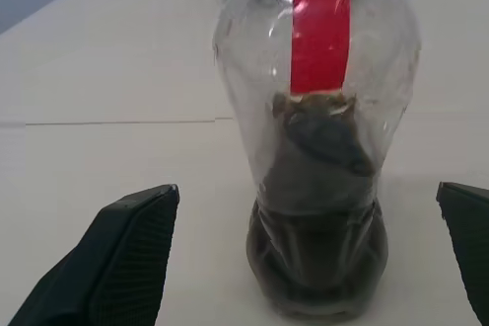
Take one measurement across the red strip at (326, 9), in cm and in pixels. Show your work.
Actual span ~ 1.2 cm
Opposite edges: (293, 9), (350, 10)
Apparent span = sqrt((350 - 293)**2 + (10 - 9)**2) = 57 px
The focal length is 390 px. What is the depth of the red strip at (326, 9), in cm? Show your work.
Distance = focal length * actual span / apparent span = 390 * 1.2 / 57 = 8.2 cm
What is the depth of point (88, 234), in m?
0.07
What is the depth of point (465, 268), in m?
0.09
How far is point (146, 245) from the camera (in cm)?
7.7
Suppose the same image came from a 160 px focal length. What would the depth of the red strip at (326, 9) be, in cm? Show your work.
Distance = focal length * actual span / apparent span = 160 * 1.2 / 57 = 3.4 cm
